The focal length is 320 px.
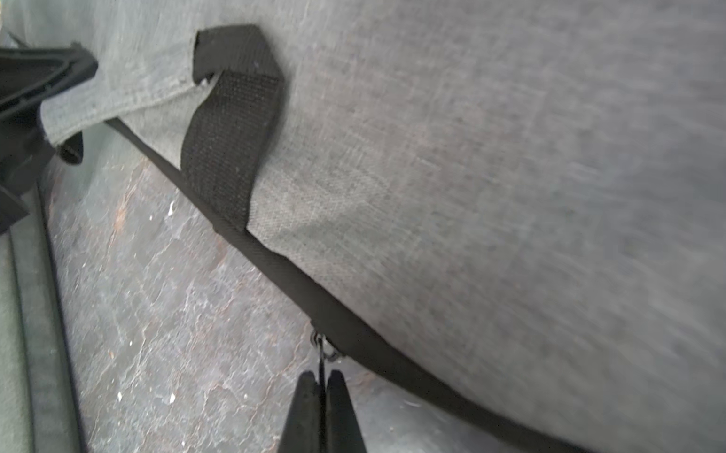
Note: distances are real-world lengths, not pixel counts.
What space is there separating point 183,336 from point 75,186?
170 millimetres

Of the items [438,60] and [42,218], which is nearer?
[438,60]

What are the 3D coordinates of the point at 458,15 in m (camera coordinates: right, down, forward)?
(0.024, -0.051, 0.085)

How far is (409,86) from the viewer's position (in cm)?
8.8

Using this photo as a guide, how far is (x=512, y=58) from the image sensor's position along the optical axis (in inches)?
3.10

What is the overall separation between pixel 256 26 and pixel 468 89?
0.263 ft

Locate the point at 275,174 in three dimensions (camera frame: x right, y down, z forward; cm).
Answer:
(-3.4, -1.8, 11.7)

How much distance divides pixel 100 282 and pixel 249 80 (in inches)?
7.35

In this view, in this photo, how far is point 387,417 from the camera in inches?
4.37

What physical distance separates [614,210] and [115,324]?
0.25m

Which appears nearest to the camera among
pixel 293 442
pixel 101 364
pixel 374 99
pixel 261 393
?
pixel 293 442

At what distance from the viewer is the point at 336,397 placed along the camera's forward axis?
8.1 centimetres

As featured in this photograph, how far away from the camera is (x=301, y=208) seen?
0.11 meters

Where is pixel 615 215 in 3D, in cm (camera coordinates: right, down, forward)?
(5.1, -0.2, 7.2)

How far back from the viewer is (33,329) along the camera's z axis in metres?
0.20

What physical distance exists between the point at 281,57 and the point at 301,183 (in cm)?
4.1

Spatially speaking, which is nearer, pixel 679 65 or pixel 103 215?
pixel 679 65

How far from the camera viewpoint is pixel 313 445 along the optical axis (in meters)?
0.07

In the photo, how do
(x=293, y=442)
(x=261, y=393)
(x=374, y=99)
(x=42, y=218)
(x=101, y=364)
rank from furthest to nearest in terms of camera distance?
(x=42, y=218) > (x=101, y=364) > (x=261, y=393) > (x=374, y=99) > (x=293, y=442)

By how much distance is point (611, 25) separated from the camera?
2.90 inches

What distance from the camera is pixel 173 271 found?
0.544 feet

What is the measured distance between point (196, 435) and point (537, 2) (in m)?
0.20

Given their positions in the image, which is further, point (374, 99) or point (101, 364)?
point (101, 364)
